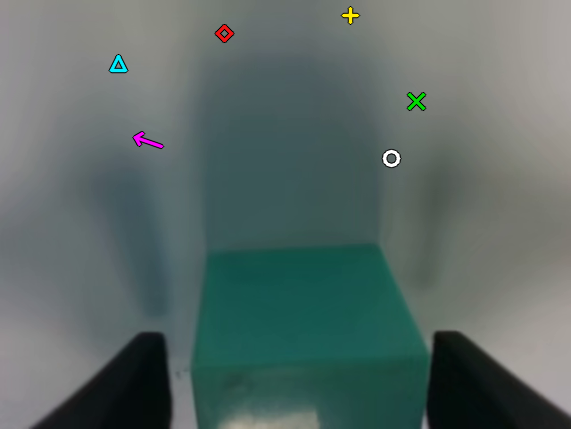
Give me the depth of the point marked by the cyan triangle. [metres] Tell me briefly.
Depth: 0.130 m.
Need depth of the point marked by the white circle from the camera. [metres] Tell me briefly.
Looks like 0.146 m.
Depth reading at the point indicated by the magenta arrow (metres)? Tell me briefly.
It's roughly 0.138 m from the lens.
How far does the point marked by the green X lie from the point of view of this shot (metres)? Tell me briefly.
Looks like 0.139 m.
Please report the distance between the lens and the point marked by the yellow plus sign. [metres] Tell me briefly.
It's roughly 0.129 m from the lens.
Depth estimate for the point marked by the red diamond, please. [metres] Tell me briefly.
Depth: 0.129 m.
